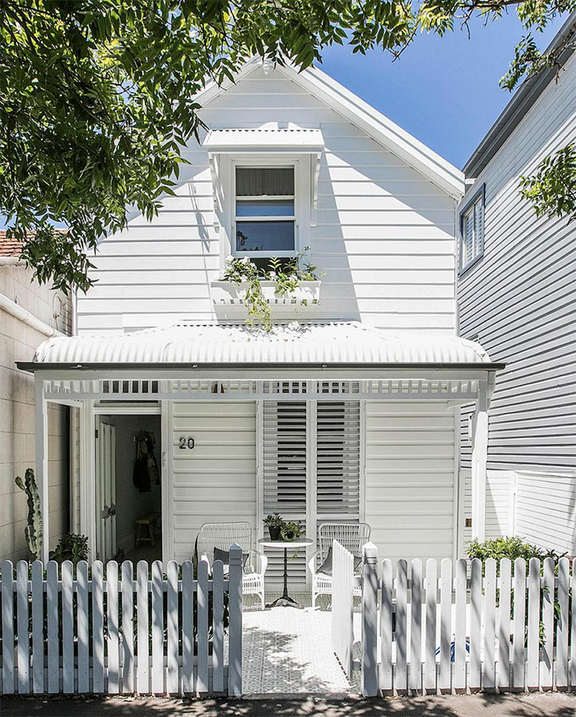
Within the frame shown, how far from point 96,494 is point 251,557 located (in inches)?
103

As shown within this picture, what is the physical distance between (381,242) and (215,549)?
17.1 ft

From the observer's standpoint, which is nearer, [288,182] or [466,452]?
[288,182]

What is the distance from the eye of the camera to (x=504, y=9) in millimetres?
6707

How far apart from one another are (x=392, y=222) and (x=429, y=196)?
70 cm

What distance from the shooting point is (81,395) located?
27.0 ft

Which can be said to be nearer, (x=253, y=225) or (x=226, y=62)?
(x=226, y=62)

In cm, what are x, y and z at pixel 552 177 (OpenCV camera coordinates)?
(284, -195, 712)

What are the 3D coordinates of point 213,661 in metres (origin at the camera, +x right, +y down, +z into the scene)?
(-0.63, 2.58, 5.65)

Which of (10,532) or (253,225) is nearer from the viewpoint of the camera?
(10,532)

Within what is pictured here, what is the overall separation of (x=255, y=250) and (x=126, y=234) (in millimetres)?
2025

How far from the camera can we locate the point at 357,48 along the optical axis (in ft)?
15.5

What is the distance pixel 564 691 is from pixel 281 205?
7361mm

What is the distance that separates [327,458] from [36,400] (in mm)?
4277

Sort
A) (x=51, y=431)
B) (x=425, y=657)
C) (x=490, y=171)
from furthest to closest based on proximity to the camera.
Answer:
(x=490, y=171), (x=51, y=431), (x=425, y=657)

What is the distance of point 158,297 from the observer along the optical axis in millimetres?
10250

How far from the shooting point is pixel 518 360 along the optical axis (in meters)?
12.9

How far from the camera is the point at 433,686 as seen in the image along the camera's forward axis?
5730 mm

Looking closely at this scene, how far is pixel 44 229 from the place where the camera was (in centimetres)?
598

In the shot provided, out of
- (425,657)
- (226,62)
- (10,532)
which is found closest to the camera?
(226,62)

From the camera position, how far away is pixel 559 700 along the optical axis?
5.61m

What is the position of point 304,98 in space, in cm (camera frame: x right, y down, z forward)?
(26, -408, 1042)

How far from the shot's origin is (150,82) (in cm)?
434
